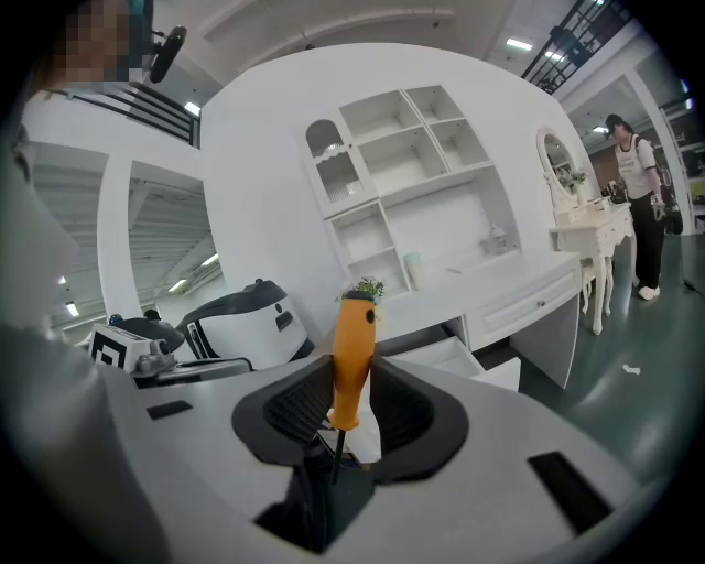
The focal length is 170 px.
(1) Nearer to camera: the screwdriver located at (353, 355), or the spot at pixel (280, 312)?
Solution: screwdriver located at (353, 355)
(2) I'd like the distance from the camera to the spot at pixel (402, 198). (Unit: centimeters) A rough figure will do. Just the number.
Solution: 91
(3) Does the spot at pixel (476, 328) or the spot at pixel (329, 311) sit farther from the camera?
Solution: spot at pixel (329, 311)
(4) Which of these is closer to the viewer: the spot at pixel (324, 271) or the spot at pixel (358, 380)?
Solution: spot at pixel (358, 380)
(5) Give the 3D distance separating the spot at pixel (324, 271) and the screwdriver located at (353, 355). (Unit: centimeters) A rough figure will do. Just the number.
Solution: 104
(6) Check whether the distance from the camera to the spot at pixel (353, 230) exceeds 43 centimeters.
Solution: yes
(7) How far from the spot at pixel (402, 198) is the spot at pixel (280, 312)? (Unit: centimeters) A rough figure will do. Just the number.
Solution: 94
